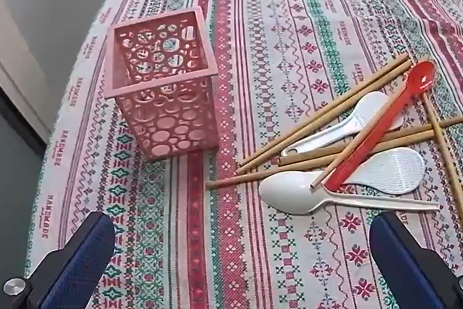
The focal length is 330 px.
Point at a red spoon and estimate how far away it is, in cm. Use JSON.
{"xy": [421, 76], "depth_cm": 31.7}
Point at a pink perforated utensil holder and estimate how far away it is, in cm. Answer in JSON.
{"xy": [159, 61], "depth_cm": 28.6}
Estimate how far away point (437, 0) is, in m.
0.444
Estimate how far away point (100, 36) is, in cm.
39.0
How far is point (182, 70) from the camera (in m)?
0.302
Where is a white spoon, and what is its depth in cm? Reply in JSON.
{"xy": [288, 191], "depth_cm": 26.0}
